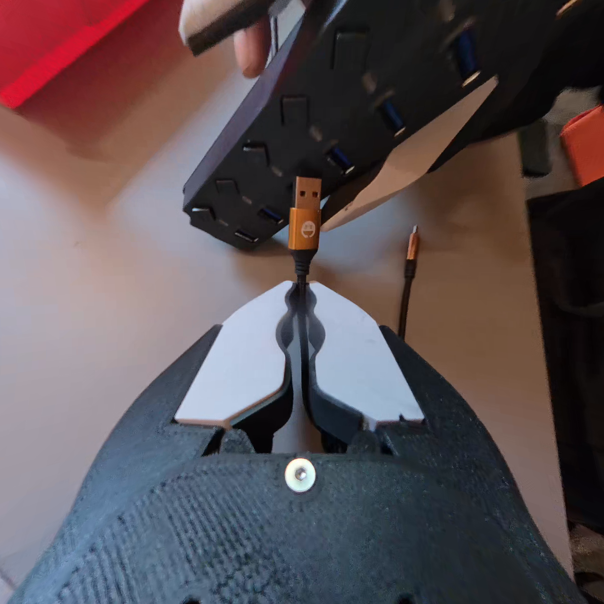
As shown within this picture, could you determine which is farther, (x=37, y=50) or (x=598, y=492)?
(x=598, y=492)

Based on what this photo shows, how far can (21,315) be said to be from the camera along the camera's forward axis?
5.22 inches

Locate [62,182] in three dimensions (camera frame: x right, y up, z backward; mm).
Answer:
(-138, 69, -146)

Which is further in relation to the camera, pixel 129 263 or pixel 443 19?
pixel 129 263

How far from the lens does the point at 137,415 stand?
6.4 cm

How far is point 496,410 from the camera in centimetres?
19.4

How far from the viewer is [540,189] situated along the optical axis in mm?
1235

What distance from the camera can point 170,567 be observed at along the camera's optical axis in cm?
3.9

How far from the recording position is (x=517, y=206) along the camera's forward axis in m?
0.231

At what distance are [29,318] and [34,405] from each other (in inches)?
1.77

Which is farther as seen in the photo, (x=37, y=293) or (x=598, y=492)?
(x=598, y=492)

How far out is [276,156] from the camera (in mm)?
100

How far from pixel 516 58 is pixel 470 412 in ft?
0.331

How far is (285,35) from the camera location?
19.5cm

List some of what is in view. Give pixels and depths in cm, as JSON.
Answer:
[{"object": "beige table", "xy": [98, 310], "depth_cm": 14.1}, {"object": "black multi-port hub", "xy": [327, 124], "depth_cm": 9.0}]

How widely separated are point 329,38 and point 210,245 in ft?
0.390

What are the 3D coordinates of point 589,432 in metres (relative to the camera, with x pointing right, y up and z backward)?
(0.227, -0.103, -0.200)

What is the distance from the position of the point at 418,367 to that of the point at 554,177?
184.3cm
